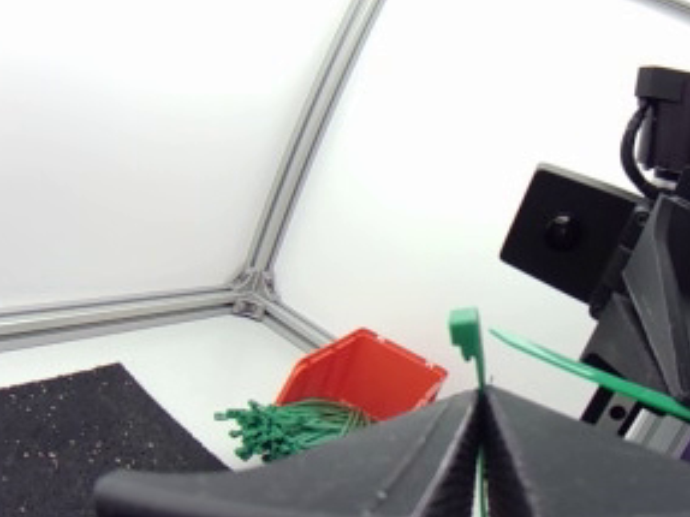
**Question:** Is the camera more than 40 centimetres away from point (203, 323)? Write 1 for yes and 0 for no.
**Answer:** 1

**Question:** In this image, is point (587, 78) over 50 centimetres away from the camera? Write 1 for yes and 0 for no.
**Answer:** 1

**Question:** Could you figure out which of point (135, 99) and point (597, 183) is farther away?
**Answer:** point (135, 99)

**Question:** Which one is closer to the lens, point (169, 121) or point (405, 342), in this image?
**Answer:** point (169, 121)

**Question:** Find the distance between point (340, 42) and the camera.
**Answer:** 89.6 centimetres

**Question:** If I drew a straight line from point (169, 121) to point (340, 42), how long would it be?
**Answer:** 34.3 centimetres

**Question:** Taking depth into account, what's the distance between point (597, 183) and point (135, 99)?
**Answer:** 62.4 centimetres

